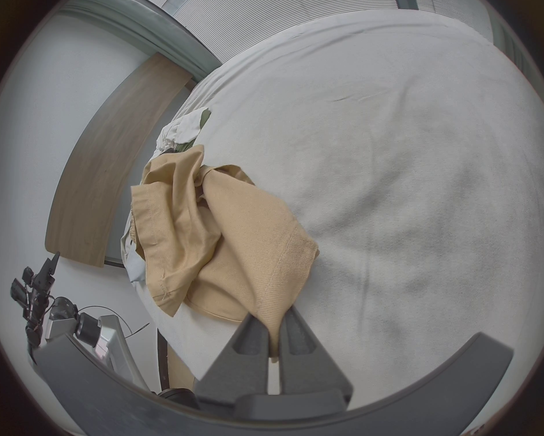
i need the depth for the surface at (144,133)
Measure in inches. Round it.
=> 27
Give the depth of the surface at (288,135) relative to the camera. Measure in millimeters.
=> 187
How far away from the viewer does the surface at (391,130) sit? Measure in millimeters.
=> 114
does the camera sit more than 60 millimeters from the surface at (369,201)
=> yes
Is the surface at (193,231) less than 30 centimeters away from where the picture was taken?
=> yes
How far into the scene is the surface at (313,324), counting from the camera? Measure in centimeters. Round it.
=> 11
